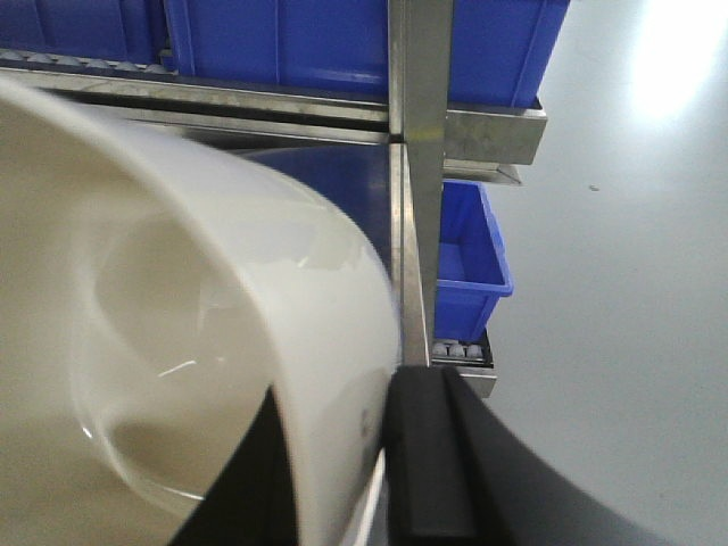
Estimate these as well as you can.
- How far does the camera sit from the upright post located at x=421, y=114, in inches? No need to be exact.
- Approximately 24 inches.
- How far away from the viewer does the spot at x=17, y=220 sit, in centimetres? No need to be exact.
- Approximately 15 centimetres.
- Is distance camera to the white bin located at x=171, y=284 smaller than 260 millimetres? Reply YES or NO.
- YES.
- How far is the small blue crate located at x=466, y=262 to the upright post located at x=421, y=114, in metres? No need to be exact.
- Approximately 0.66 metres.
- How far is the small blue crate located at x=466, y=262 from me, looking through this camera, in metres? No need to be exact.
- Approximately 1.22 metres.
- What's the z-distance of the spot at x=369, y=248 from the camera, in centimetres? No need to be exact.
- Approximately 13 centimetres.
